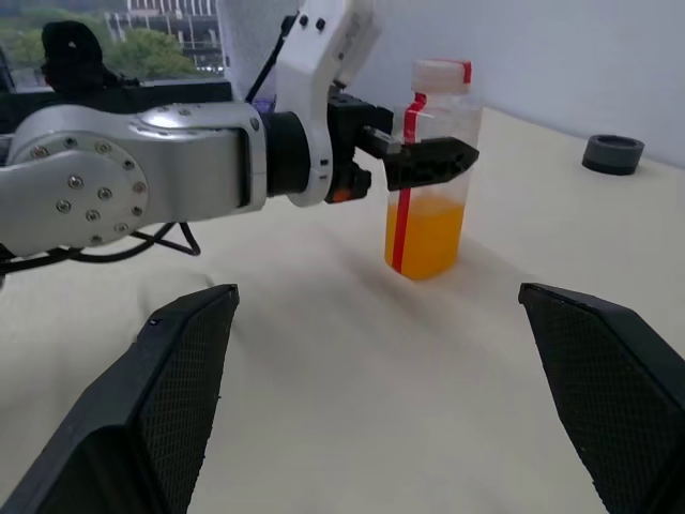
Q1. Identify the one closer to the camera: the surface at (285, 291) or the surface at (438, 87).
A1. The surface at (438, 87)

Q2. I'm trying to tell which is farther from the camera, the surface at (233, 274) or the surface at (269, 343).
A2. The surface at (233, 274)

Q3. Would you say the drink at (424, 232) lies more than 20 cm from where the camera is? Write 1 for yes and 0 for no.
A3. 1

